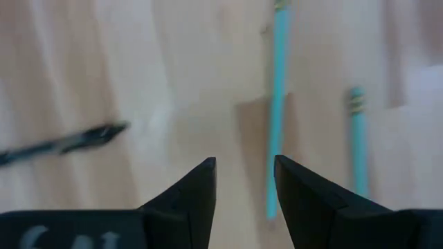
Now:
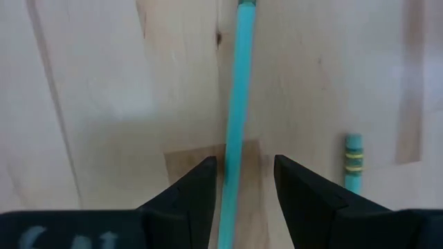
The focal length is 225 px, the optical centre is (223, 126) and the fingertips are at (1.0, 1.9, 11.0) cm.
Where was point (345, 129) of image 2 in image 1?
[349, 84]
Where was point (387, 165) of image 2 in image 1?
[382, 108]
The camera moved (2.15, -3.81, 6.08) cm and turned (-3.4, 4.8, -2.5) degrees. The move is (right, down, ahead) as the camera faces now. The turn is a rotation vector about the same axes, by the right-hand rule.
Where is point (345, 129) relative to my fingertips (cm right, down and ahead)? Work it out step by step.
In image 1: (349, 84)
Lens distortion: small
Without the rotation = (349, 84) rotated by (3.4, -4.8, 2.5) degrees = (329, 77)
Disparity in y = 77 - 129 = -52 px
Pixels from centre = 77 - 126 = -49 px
Depth = (focal length * move down - pixels from centre * move ahead) / disparity = (225 * (-3.81) - (-49) * 6.08) / (-52) = (-857.25 - (-297.92)) / (-52) = -559.33 / (-52) = 10.8 cm
Right of the camera = (x - centre x) * depth / focal length = (345 - 223) * 10.8 / 225 = 5.9 cm
Down from the camera = (y - centre y) * depth / focal length = (129 - 126) * 10.8 / 225 = 0.1 cm
Offset = (right, down, depth) - fingertips = (5.9, 0.1, 10.8) - (1.0, 1.9, 11.0) = (4.9, -1.8, -0.2) cm
Is that point where the fingertips would close? maybe
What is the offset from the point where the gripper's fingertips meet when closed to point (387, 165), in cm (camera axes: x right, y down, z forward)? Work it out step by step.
In image 1: (382, 108)
Lens distortion: small
Without the rotation = (382, 108) rotated by (3.4, -4.8, 2.5) degrees = (357, 102)
Disparity in y = 102 - 165 = -63 px
Pixels from centre = 102 - 126 = -24 px
Depth = (focal length * move down - pixels from centre * move ahead) / disparity = (225 * (-3.81) - (-24) * 6.08) / (-63) = (-857.25 - (-145.92)) / (-63) = -711.33 / (-63) = 11.3 cm
Right of the camera ≈ 8.4 cm
Down from the camera ≈ 2.0 cm
Offset = (right, down, depth) - fingertips = (8.4, 2.0, 11.3) - (1.0, 1.9, 11.0) = (7.4, 0.1, 0.3) cm
Is that point where the fingertips would close? no
